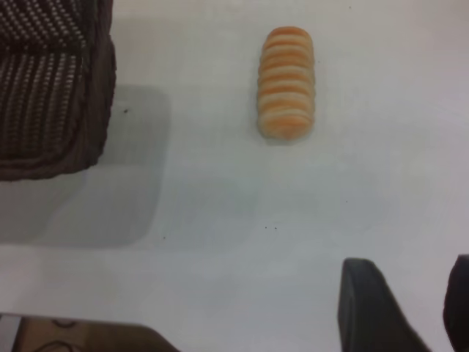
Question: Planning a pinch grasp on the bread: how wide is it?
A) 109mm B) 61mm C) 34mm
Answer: B

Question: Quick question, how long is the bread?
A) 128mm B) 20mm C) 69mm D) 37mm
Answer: A

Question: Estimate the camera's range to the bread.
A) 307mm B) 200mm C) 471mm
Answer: C

